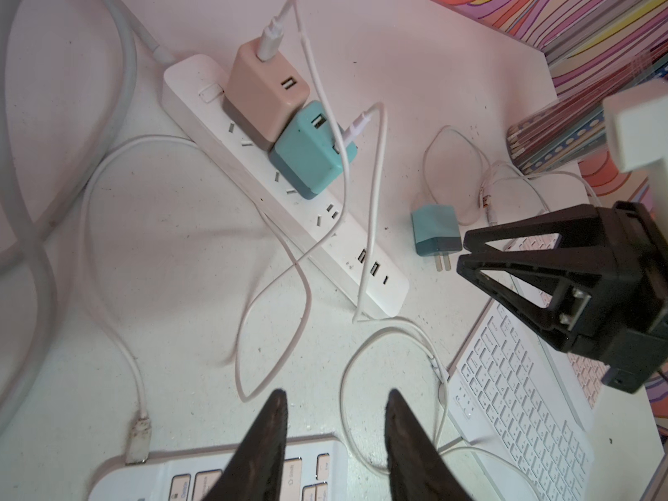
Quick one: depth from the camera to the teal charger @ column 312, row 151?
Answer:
16.7 cm
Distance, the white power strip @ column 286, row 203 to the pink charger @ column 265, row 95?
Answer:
6.5 cm
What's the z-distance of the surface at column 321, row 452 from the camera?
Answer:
19.9 cm
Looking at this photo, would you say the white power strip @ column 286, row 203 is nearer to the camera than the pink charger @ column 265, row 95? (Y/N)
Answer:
N
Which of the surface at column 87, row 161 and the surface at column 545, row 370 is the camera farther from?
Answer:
the surface at column 545, row 370
